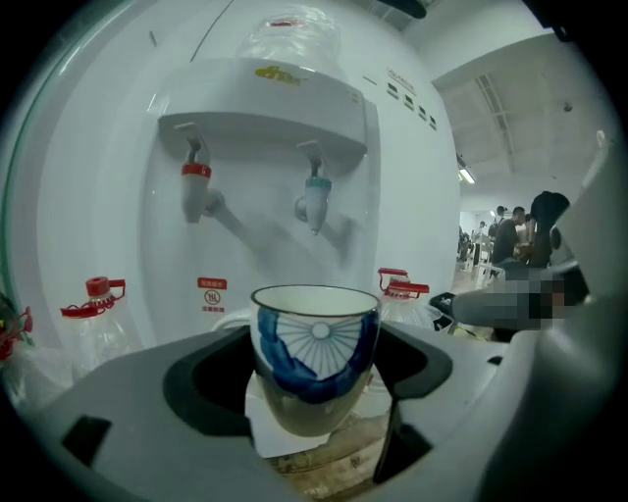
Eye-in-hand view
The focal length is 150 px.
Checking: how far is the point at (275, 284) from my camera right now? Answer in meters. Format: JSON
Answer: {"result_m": 0.168}
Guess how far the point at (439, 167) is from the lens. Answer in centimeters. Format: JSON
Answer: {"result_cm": 67.8}
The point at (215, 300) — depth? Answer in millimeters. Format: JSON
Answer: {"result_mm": 146}
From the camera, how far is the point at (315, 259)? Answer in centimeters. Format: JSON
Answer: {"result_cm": 18.2}
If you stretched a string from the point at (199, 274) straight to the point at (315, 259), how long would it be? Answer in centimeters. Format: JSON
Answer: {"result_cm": 13.4}
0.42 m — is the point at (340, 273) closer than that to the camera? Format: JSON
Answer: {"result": true}
